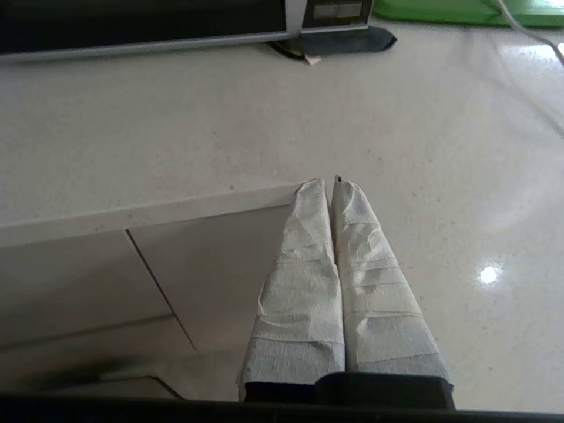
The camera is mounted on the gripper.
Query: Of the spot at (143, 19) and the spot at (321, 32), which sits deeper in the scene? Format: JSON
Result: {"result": "spot at (321, 32)"}
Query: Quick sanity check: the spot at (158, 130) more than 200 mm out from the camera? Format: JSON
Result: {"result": true}
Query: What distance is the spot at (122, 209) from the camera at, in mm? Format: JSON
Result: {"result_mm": 384}
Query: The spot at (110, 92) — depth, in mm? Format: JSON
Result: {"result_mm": 474}
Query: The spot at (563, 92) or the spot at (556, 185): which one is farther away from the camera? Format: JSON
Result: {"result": "spot at (563, 92)"}
